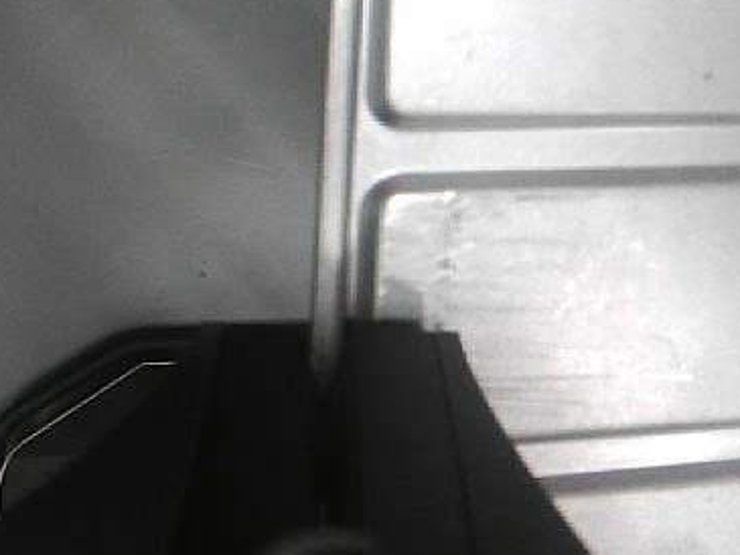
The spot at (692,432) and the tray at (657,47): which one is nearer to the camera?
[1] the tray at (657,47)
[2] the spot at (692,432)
1
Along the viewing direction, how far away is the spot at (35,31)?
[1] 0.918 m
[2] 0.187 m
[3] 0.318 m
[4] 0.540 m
1
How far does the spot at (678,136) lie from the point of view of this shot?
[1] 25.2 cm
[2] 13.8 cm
2
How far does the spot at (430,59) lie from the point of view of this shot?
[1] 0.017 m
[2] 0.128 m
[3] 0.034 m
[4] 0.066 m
2
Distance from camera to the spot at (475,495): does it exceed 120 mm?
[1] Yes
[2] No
2
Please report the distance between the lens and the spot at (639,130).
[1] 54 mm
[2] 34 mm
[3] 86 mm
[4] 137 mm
4
